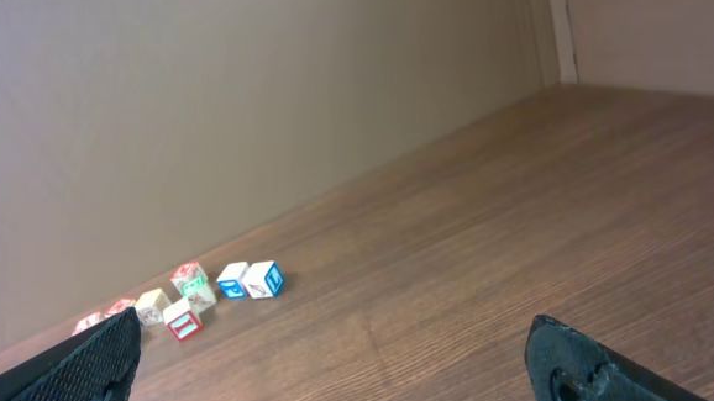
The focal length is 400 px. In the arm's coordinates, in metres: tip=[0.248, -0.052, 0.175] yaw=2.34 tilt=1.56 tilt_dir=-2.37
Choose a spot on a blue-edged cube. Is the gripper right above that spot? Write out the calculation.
Blue-edged cube: pixel (264, 280)
Going straight down, the gripper lands: below the image
Gap right in the image ≈ -0.150 m
Gap up in the image ≈ 0.287 m
Image right, in the arm's axes = (cos(yaw), sin(yaw)) = (cos(2.34), sin(2.34)) = (-0.696, 0.718)
Image up, in the arm's axes = (-sin(yaw), cos(yaw)) = (-0.718, -0.696)
Move = gap right × image right + gap up × image up = -0.150 × (-0.696, 0.718) + 0.287 × (-0.718, -0.696) = (-0.102, -0.307) m
New position = tip + move = (0.248, -0.052) + (-0.102, -0.307) = (0.146, -0.359) m
Distance to move = √((-0.102)² + (-0.307)²) = 0.324 m
Lined up (within 0.02 m)? 0.324 ≥ 0.02, so no
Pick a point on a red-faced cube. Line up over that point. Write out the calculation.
Red-faced cube: pixel (182, 318)
Going straight down, the gripper lands: below the image
Gap right in the image ≈ -0.249 m
Gap up in the image ≈ 0.266 m
Image right, in the arm's axes = (cos(yaw), sin(yaw)) = (cos(2.34), sin(2.34)) = (-0.696, 0.718)
Image up, in the arm's axes = (-sin(yaw), cos(yaw)) = (-0.718, -0.696)
Move = gap right × image right + gap up × image up = -0.249 × (-0.696, 0.718) + 0.266 × (-0.718, -0.696) = (-0.018, -0.364) m
New position = tip + move = (0.248, -0.052) + (-0.018, -0.364) = (0.230, -0.416) m
Distance to move = √((-0.018)² + (-0.364)²) = 0.364 m
Lined up already (within 0.02 m)? 0.364 ≥ 0.02, so no
